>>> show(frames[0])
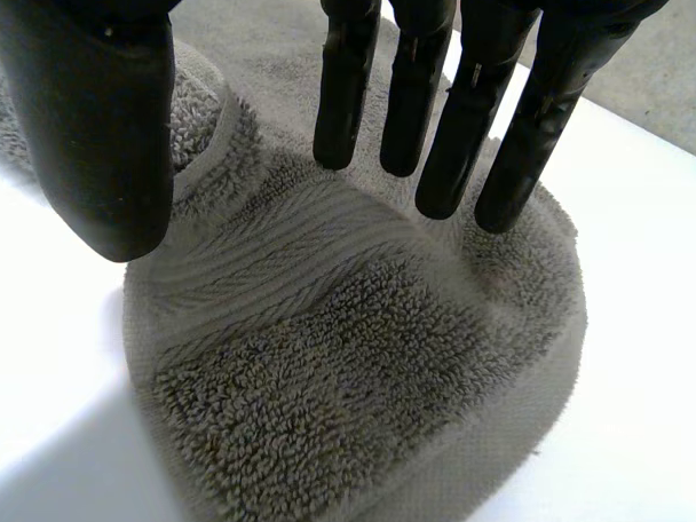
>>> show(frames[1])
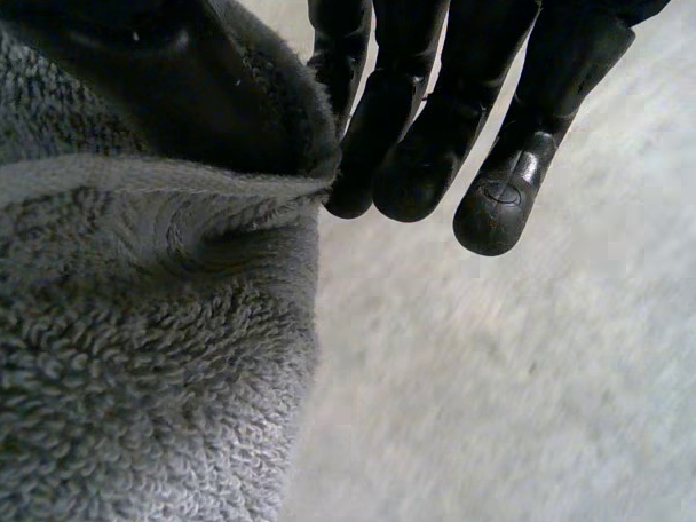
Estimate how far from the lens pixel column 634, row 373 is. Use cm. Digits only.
64.9
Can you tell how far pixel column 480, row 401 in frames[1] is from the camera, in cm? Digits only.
66.7
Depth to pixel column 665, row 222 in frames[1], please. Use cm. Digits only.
68.7
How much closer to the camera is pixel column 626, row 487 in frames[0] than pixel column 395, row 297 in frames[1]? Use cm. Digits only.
45.5
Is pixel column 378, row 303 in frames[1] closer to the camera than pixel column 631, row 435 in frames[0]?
No
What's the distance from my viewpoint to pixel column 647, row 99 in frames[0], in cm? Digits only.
55.8
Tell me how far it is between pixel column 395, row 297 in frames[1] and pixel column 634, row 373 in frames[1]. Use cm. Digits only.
36.2
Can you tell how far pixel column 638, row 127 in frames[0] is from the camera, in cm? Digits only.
57.2
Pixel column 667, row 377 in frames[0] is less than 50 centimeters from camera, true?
Yes
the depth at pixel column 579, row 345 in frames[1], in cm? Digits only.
66.5
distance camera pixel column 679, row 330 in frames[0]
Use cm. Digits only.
34.7
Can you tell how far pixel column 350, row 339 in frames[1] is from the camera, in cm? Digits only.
70.7
